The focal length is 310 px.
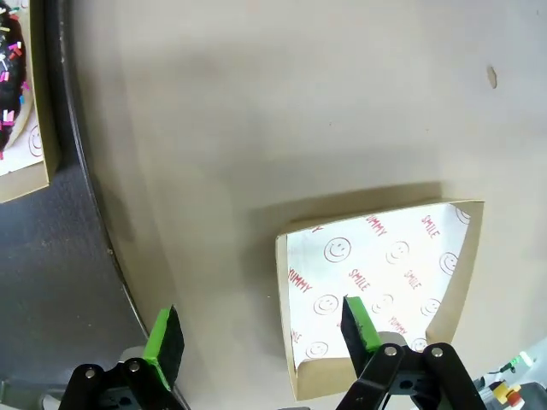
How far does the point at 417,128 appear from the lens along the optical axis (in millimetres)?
169

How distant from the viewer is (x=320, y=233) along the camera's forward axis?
0.606 ft

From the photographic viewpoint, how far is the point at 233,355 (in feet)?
0.701

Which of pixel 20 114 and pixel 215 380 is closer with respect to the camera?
pixel 20 114

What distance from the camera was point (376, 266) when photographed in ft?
0.653

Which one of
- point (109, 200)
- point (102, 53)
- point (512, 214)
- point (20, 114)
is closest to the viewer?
point (20, 114)

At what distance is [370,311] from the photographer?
21.4 cm

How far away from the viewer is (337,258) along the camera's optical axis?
19.3 cm

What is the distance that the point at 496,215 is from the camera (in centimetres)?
20.1

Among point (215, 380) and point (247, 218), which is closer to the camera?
point (247, 218)

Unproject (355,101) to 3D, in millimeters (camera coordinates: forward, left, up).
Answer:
(160, -46, 60)

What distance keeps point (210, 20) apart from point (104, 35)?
0.192ft

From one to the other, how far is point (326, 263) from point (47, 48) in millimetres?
214

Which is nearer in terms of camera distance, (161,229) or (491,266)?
(161,229)

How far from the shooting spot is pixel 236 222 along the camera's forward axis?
177 mm

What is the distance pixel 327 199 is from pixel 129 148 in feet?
0.380

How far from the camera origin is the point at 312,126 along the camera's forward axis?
0.162m

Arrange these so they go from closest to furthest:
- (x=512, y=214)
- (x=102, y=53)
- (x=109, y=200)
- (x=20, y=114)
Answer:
(x=20, y=114)
(x=102, y=53)
(x=109, y=200)
(x=512, y=214)

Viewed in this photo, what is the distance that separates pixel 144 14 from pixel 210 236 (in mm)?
131

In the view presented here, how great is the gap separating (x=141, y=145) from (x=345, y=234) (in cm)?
13.0

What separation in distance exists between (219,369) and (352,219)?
0.153 metres

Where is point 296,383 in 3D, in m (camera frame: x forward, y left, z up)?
(0.203, -0.017, -0.129)

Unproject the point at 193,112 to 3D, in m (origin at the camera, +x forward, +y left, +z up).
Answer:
(0.152, 0.041, 0.050)
